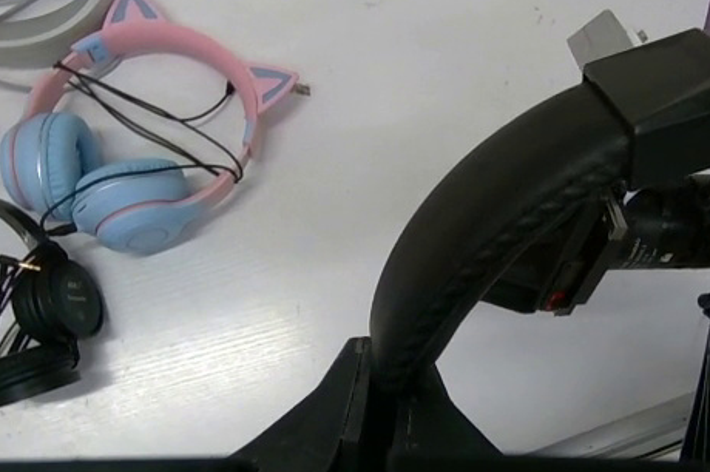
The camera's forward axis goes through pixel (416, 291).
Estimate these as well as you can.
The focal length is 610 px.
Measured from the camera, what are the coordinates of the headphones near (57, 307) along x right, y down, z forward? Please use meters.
(-0.265, 0.013, 0.444)
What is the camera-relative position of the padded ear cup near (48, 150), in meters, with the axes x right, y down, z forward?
(-0.272, -0.104, 0.444)
